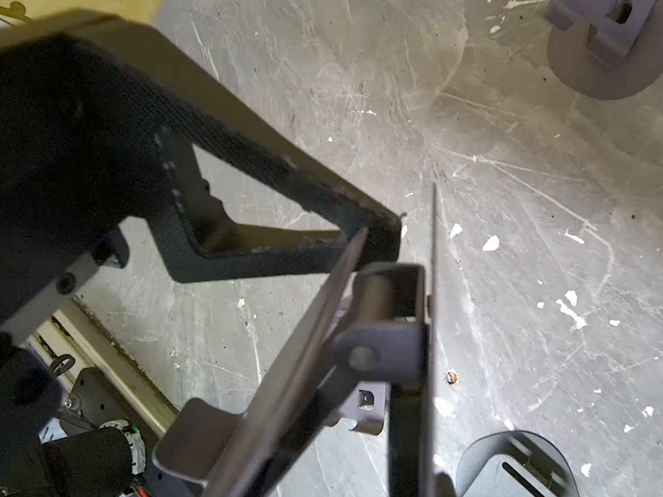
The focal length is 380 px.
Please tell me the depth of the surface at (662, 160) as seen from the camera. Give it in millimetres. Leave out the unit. 213
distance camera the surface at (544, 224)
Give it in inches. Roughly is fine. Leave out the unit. 10
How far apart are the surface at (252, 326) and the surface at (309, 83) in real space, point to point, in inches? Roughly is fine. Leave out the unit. 8
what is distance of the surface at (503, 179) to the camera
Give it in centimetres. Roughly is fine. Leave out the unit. 27
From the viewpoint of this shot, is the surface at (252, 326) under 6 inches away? No
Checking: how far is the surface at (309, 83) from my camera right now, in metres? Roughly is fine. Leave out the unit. 0.38
